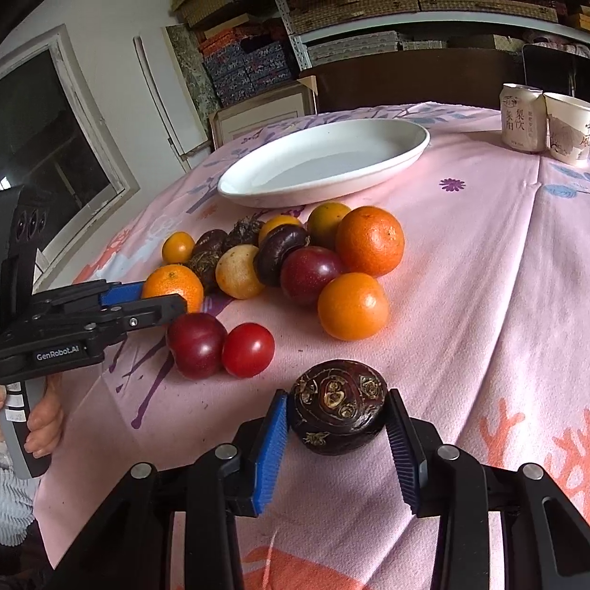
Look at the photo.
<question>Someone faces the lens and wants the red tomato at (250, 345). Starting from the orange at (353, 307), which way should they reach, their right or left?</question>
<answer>right</answer>
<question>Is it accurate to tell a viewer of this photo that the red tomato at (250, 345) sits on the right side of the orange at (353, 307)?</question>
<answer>no</answer>
